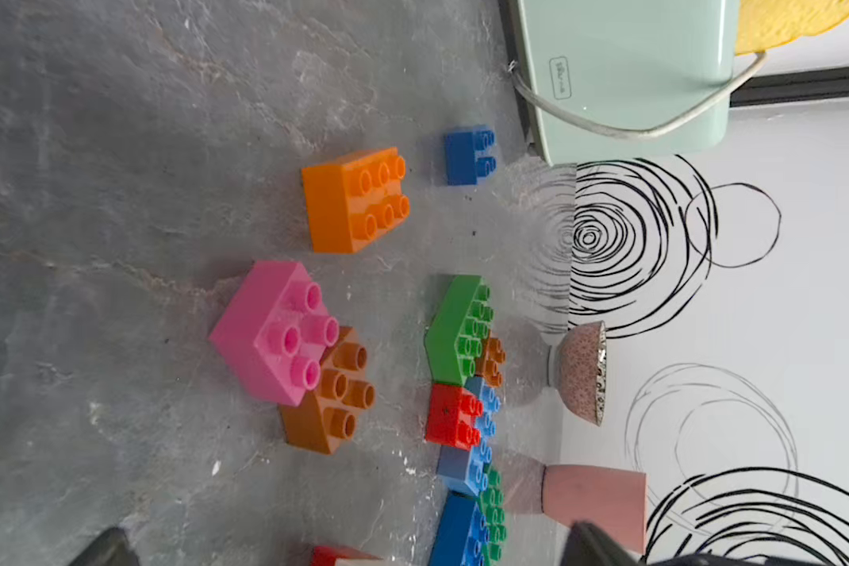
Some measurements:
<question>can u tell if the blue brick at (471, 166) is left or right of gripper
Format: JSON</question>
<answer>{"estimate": "right"}</answer>
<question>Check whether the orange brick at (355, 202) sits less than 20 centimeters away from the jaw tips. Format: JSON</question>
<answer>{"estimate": true}</answer>
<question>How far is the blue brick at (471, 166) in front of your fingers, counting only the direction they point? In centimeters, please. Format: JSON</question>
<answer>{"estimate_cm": 25}</answer>
